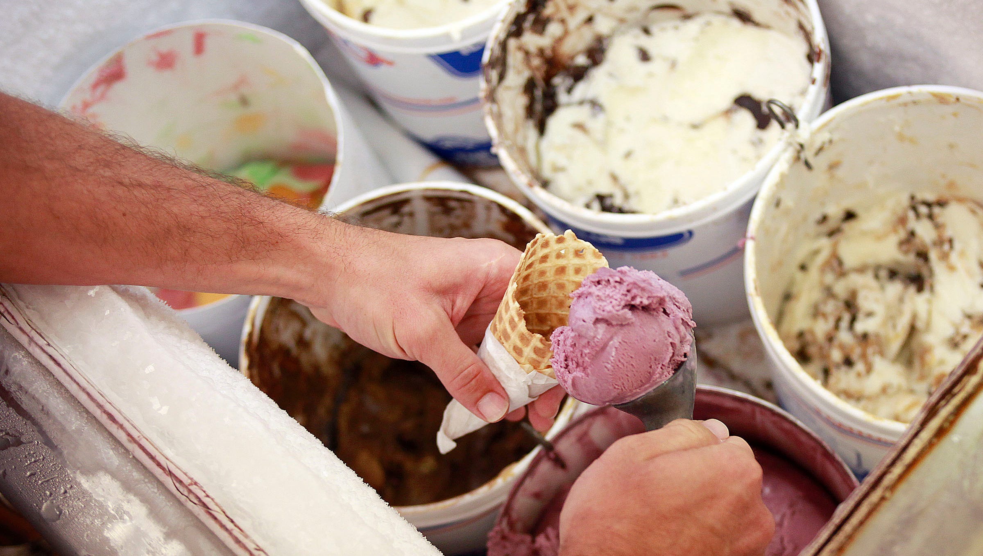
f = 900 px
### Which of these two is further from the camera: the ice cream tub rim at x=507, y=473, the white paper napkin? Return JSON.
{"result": "ice cream tub rim"}

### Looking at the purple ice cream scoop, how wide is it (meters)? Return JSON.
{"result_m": 0.07}

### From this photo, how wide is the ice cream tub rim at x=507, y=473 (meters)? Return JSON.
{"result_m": 0.23}

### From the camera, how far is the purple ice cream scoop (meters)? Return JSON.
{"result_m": 0.40}

